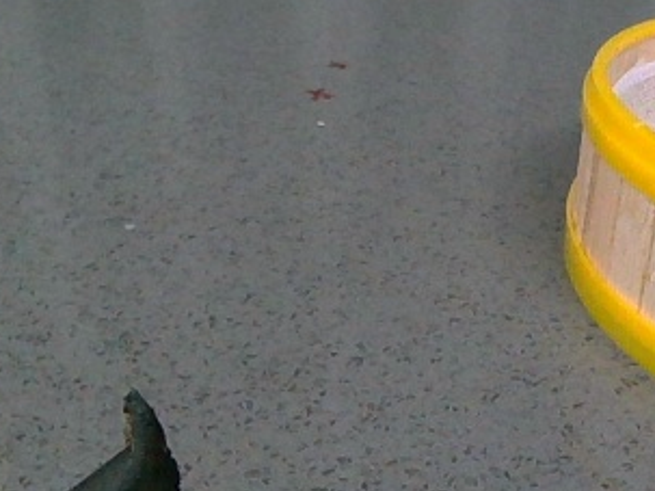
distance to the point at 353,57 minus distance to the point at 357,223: 0.18 meters
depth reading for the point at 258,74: 0.47 meters
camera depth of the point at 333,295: 0.28 meters
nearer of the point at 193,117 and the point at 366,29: the point at 193,117
